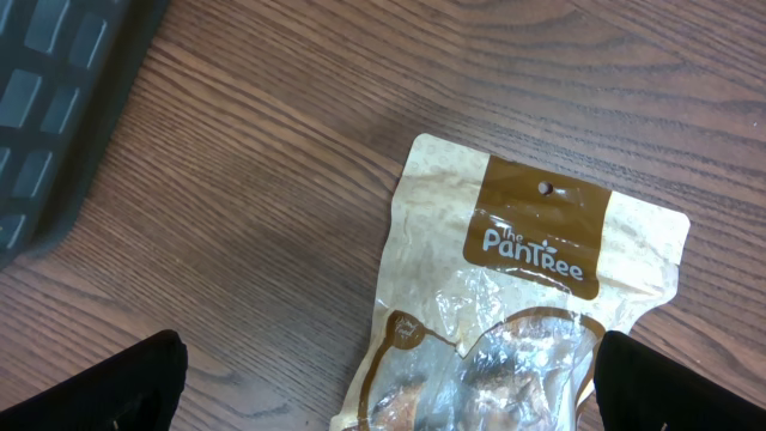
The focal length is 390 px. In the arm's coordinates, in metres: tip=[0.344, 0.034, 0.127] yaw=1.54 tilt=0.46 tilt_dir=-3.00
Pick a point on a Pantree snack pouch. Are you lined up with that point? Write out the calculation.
Pantree snack pouch: pixel (530, 261)
Where the gripper would land: (401, 277)
Gap right in the picture ≈ 0.066 m
Gap up in the picture ≈ 0.011 m
Picture right, in the arm's axes = (cos(yaw), sin(yaw)) = (cos(1.54), sin(1.54)) = (0.031, 1.000)
Picture up, in the arm's axes = (-sin(yaw), cos(yaw)) = (-1.000, 0.031)
Move = gap right × picture right + gap up × picture up = 0.066 × (0.031, 1.000) + 0.011 × (-1.000, 0.031) = (-0.009, 0.066) m
Target = tip + move = (0.344, 0.034) + (-0.009, 0.066) = (0.335, 0.100) m
Length of the move = √((-0.009)² + 0.066²) = 0.067 m
Lined up (within 0.02 m)? 0.067 ≥ 0.02, so no
